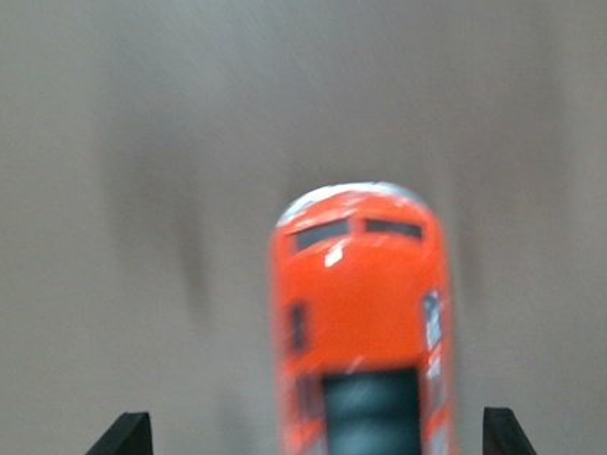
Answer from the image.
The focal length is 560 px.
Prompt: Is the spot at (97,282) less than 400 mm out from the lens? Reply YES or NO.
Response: YES

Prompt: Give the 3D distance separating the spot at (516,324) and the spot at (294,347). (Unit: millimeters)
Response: 73

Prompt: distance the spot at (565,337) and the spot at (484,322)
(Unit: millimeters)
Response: 27

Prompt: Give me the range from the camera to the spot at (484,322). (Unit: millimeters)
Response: 177

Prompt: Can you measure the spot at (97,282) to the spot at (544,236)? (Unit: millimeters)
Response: 143

